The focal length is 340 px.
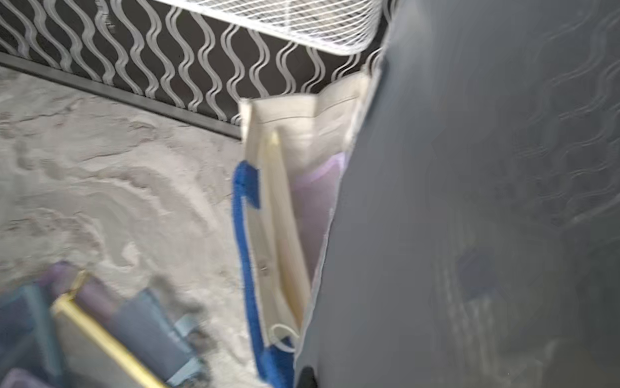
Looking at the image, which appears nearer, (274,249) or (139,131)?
(274,249)

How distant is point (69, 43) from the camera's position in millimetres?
583

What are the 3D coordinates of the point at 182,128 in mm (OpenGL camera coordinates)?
(-217, 105, -586)

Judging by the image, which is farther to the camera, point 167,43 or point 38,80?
point 38,80

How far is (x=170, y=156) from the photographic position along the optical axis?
0.561 m

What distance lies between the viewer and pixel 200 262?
0.490 metres

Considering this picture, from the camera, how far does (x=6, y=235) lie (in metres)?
0.487

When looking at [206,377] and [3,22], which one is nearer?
[206,377]

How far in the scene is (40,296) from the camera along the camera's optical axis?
45.4 centimetres

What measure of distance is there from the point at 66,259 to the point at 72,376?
14.6 cm

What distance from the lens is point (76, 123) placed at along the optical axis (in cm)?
57.5

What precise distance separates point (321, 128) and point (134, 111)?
1.279 ft

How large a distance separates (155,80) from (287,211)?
40.2 centimetres

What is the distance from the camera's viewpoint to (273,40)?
1.510 ft

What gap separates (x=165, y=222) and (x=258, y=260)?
0.969ft

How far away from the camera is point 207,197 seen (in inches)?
21.05

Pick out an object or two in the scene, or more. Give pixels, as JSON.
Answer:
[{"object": "grey translucent mesh pencil pouch", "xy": [529, 162]}]

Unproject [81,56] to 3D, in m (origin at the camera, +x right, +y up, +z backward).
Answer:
(-0.396, 0.223, -0.601)
